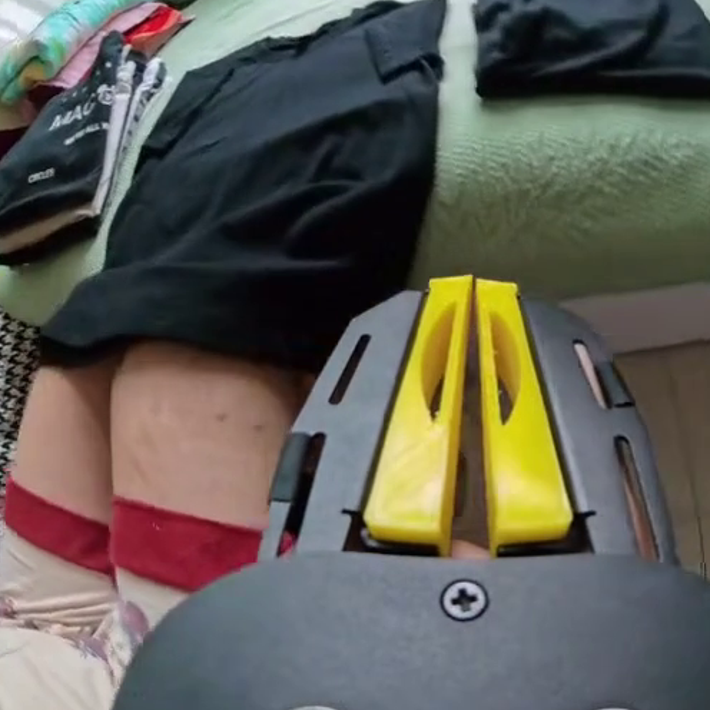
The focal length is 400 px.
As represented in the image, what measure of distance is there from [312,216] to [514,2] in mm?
340

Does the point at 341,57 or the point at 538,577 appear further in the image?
the point at 341,57

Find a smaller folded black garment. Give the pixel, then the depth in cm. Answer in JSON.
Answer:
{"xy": [599, 23], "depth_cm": 27.1}

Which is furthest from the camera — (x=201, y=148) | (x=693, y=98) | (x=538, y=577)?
(x=201, y=148)

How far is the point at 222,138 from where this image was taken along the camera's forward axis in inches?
20.41

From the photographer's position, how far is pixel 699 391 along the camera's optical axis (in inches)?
22.42

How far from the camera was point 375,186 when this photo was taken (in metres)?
0.344

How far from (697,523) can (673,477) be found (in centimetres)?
10.1

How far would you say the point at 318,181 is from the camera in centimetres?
38.4

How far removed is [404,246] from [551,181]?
0.482 ft

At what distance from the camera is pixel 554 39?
285mm

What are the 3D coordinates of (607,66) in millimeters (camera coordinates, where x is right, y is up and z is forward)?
(227, 280, 264)

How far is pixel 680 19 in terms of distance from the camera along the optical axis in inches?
9.71

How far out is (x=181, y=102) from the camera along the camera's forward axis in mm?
637

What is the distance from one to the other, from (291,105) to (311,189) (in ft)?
0.686

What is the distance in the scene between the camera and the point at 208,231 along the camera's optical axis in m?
0.435

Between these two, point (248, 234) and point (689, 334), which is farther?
point (689, 334)

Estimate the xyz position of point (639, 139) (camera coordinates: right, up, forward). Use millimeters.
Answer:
(244, 192, 257)
